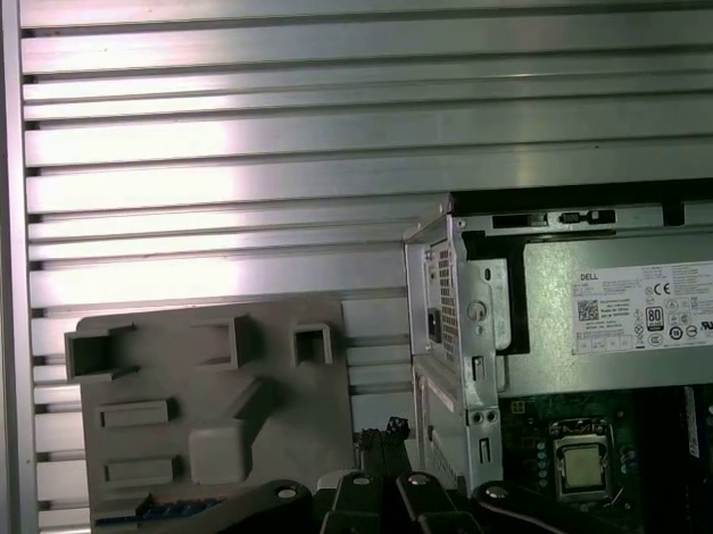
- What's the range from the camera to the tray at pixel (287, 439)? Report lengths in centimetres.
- 36.5 cm.
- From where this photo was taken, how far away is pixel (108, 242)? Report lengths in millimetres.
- 375 mm.
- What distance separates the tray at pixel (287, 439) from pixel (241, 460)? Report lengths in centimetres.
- 14.3 cm.
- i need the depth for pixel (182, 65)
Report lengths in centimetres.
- 38.2 cm.
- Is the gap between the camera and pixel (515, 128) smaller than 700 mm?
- Yep.
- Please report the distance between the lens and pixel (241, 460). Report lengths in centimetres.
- 22.8 cm.
